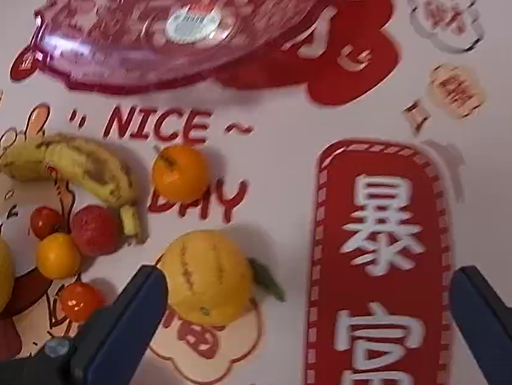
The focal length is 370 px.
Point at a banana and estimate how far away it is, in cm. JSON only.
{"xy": [79, 159], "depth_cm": 21.7}
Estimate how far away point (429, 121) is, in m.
0.276
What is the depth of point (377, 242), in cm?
23.2
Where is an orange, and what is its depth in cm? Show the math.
Pixel: (180, 170)
Endpoints: (180, 144), (180, 202)
Size in pixels = 202 - 144 = 58 px
Real size ≈ 3.6 cm
Distance from the camera = focal length × real size / size in pixels = 370 × 3.6 / 58 = 23.0 cm
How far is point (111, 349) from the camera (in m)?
0.072
